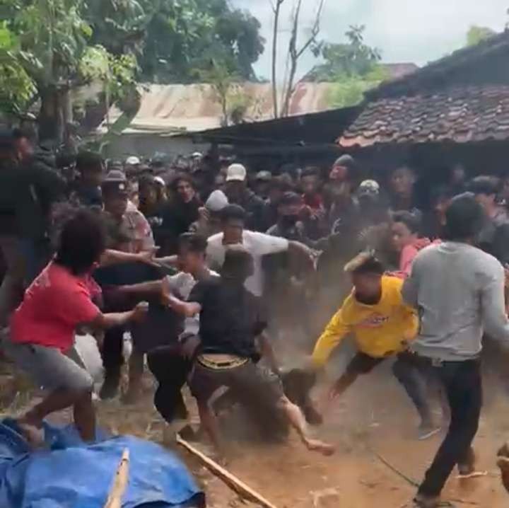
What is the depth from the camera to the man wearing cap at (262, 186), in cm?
1283.6
